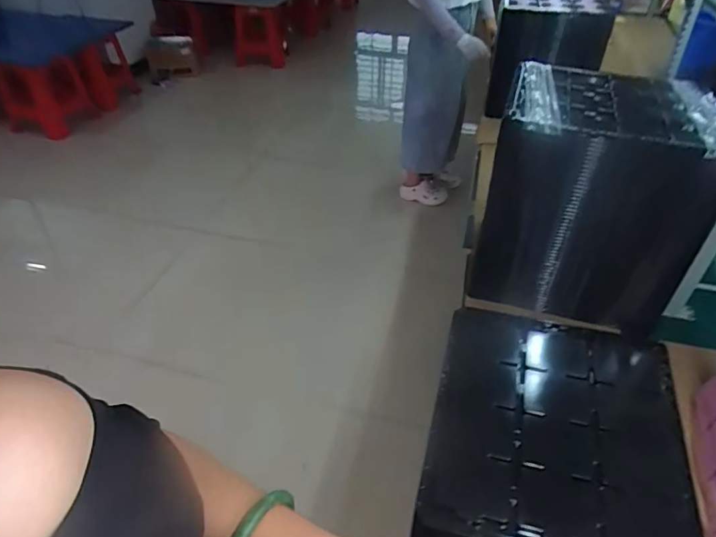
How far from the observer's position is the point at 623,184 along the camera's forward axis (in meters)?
0.827

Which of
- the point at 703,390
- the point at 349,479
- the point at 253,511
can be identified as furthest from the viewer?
the point at 349,479

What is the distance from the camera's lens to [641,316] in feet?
3.064

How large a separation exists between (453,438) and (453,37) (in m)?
1.552

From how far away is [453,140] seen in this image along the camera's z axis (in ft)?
7.617

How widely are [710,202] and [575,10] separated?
0.902 metres

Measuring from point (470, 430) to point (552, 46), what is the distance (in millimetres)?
1288

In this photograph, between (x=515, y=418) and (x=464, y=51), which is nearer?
(x=515, y=418)

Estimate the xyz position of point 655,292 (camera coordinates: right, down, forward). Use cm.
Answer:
(55.2, 4.4, 89.5)

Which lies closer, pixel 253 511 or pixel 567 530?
pixel 253 511

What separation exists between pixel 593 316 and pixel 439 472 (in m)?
0.492

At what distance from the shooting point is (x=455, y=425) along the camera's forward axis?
692 millimetres

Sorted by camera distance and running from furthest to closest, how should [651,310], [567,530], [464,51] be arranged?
1. [464,51]
2. [651,310]
3. [567,530]

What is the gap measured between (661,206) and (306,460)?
1344 mm

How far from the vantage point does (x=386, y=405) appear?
172.9 centimetres

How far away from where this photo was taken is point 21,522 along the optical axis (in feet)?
0.593

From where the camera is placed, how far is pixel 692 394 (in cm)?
83.1

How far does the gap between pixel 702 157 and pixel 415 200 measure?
5.909 ft

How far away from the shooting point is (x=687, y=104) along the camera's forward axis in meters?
0.884

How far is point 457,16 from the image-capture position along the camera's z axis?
1.726 meters

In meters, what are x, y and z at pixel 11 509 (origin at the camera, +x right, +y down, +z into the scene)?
(-0.122, 0.085, 0.179)

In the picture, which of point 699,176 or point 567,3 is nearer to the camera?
point 699,176

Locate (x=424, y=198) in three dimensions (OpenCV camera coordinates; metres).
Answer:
(0.335, -0.352, 2.458)
